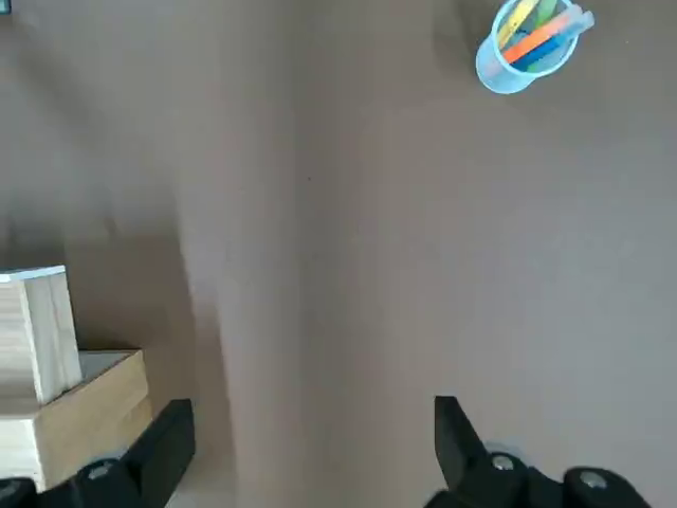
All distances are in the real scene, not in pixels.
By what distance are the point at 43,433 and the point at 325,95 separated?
0.54 metres

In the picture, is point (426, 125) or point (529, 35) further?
point (426, 125)

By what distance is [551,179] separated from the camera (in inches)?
21.68

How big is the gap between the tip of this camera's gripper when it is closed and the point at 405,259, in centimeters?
44.7

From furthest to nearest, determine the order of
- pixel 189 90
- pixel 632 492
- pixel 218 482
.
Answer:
pixel 218 482 → pixel 189 90 → pixel 632 492

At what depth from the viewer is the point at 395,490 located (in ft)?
2.11

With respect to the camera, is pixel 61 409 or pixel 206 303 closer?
pixel 61 409

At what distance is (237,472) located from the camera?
66.9 centimetres

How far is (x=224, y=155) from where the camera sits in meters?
0.59

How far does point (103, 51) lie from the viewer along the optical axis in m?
0.59

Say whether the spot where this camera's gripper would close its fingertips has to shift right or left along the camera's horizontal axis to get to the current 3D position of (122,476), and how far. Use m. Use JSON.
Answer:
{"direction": "left", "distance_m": 0.042}

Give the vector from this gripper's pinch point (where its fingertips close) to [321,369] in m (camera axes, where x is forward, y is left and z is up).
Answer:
(0.471, 0.020, -0.120)

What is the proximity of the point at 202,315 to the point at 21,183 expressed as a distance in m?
0.35

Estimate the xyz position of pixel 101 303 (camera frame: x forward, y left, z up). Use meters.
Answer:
(0.650, 0.382, -0.076)

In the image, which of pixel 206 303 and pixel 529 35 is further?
pixel 206 303

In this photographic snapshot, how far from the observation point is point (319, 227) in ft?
1.95

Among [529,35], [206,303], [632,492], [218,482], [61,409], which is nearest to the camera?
[632,492]

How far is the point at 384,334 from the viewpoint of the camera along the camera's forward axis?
1.995 ft

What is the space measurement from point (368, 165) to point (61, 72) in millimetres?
475

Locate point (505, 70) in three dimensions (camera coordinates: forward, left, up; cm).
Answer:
(45.7, -18.5, 20.8)

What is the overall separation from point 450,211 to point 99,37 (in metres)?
0.56

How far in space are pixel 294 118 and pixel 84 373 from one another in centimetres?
46.8

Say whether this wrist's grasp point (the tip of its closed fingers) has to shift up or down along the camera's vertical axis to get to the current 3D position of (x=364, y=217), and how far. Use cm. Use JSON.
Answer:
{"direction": "up", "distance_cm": 10.9}

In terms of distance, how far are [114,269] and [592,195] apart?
70.7 cm

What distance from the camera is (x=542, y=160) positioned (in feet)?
1.80

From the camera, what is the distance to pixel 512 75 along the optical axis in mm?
459

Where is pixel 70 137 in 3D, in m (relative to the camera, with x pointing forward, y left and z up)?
(0.614, 0.407, 0.179)
